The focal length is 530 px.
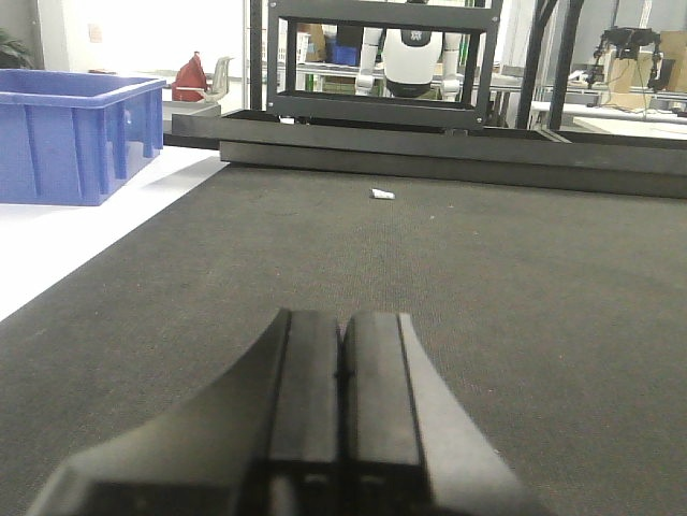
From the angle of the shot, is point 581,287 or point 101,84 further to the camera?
point 101,84

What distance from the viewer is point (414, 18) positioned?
1525 millimetres

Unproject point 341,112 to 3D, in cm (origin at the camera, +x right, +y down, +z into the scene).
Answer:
(3.4, -36.4, 158.6)

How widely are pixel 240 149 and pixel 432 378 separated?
2.937 ft

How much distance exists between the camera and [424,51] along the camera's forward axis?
8.093ft

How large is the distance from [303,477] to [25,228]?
76.3cm

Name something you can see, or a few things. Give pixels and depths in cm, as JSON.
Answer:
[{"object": "blue plastic bin", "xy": [64, 133], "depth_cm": 76.0}]

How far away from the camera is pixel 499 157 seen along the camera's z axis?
2.995 ft

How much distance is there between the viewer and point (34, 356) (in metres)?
0.372

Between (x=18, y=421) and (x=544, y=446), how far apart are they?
302 mm

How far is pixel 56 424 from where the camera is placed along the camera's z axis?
1.001 ft

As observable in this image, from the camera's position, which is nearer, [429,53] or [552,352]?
[552,352]

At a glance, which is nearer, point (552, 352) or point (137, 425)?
point (137, 425)

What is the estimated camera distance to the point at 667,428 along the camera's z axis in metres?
0.334

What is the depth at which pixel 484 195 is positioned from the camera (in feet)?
2.817

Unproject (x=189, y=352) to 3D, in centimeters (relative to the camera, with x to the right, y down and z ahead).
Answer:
(-10.2, 8.5, 38.5)

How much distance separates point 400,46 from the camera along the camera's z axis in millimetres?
2473
